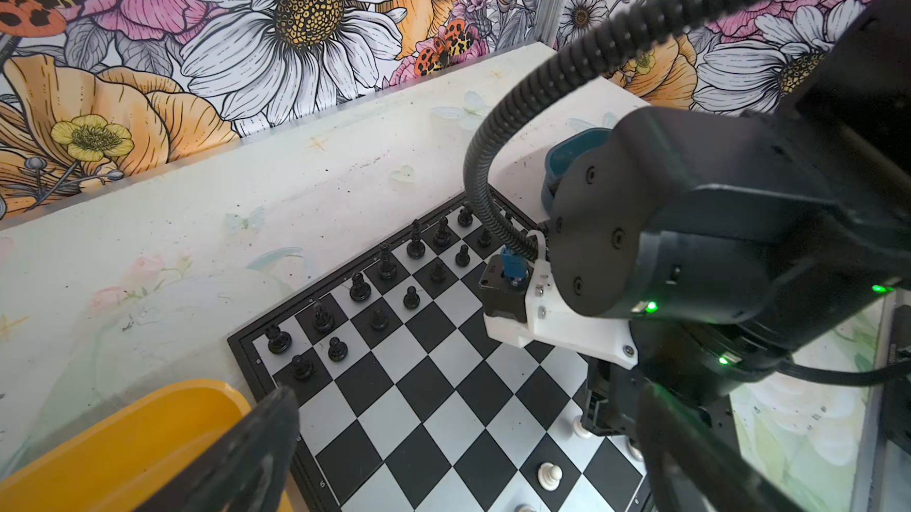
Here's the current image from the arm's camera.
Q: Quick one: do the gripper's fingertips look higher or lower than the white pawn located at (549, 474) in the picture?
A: higher
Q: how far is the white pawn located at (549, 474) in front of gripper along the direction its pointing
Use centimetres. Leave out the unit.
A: 8.9
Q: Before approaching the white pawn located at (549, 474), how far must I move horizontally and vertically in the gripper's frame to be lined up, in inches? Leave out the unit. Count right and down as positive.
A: (2.4, 7.7)
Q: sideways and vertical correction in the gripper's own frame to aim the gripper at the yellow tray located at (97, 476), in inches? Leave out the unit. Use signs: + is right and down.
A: (-9.5, 6.3)
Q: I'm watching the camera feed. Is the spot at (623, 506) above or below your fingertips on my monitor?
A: below
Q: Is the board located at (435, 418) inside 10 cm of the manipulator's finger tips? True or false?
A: false
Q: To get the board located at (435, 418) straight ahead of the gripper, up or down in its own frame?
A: down
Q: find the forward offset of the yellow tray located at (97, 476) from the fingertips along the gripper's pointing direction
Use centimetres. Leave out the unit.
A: 7.2
